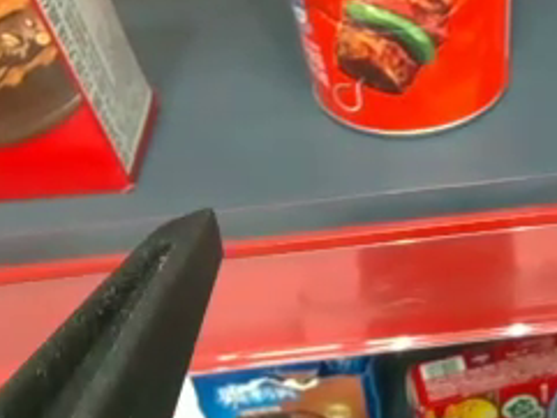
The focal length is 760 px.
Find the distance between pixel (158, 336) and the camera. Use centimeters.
10.6 cm
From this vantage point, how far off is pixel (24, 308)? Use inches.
9.1 in
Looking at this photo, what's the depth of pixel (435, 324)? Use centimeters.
21.7 cm
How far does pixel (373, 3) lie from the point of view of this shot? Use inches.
8.0 in
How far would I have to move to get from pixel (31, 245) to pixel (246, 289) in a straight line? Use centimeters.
6.2 cm
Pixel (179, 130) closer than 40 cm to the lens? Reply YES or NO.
YES
